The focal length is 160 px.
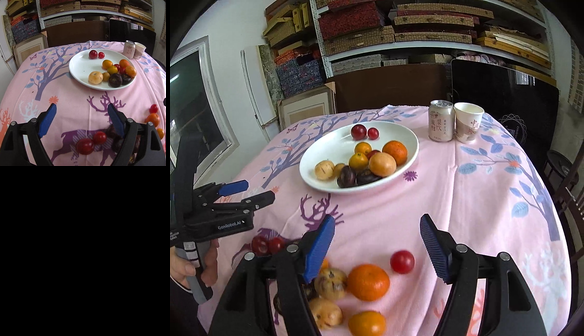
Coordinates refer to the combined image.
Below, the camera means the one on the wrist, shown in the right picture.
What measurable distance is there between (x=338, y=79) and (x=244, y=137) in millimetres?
953

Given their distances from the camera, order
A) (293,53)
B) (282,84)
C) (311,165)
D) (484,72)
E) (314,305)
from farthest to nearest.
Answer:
(282,84), (293,53), (484,72), (311,165), (314,305)

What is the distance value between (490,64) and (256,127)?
1.877m

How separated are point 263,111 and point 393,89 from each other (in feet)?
3.904

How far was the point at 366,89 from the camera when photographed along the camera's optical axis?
1.044 m

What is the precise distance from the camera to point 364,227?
0.221 m

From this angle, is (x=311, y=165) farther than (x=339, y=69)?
No

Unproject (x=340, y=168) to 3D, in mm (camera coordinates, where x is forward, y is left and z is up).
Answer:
(282, 69, 14)

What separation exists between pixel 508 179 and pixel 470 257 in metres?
0.242

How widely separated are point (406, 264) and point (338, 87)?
125.2 centimetres

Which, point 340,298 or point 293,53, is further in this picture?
point 293,53

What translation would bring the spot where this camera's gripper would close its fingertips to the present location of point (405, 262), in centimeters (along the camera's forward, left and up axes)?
(2.4, -2.8, -5.7)

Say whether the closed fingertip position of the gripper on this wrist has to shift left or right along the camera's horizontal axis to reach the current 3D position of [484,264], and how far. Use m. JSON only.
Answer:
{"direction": "right", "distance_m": 0.056}

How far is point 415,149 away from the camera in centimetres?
29.2

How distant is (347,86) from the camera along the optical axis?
3.470 feet

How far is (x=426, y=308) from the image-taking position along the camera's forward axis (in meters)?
0.122

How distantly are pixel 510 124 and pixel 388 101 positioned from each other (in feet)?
2.998

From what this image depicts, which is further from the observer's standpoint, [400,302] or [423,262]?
[423,262]

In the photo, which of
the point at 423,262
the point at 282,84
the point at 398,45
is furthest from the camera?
the point at 282,84

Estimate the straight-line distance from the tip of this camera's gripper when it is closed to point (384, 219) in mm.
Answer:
102

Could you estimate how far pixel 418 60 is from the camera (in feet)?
3.039

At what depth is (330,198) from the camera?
274 millimetres

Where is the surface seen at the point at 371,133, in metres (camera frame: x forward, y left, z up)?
(0.383, 0.017, 0.106)

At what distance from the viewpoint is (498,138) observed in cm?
31.2

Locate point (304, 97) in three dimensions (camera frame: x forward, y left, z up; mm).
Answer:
(1132, 630, 675)

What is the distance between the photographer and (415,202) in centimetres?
24.0

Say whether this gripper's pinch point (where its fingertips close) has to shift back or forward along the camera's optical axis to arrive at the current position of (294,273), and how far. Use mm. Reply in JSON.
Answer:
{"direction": "back", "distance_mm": 75}
